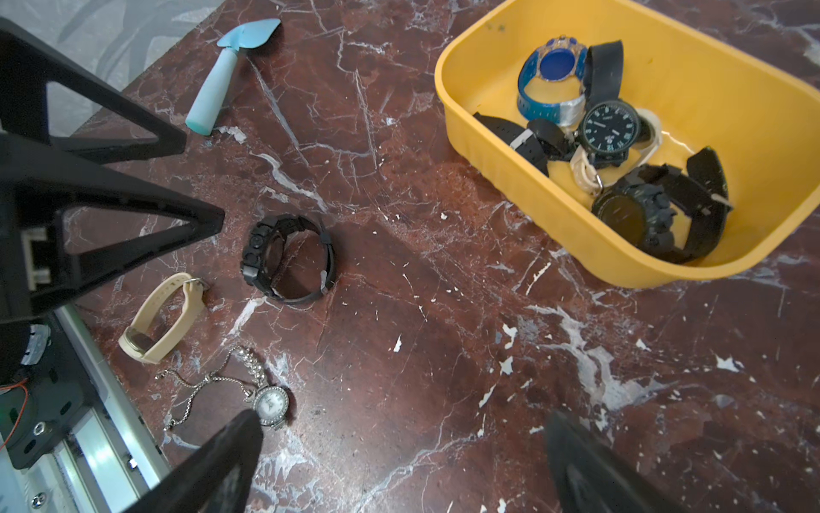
The gap from the gripper tips to the blue watch at (556,61) is around 32.3 centimetres.
Projected onto the approach axis, the distance from the fingertips to the dark-faced black watch at (263,252) comes to 14.3 centimetres.
Along the tool axis, the cream strap at (192,285) sits beyond the tool tip by 15.9 centimetres.
Relative to the gripper, the cream strap at (192,285) is on the left.
Taken left-right from the claw, the dark-faced black watch at (263,252) is located 11.0 centimetres left.
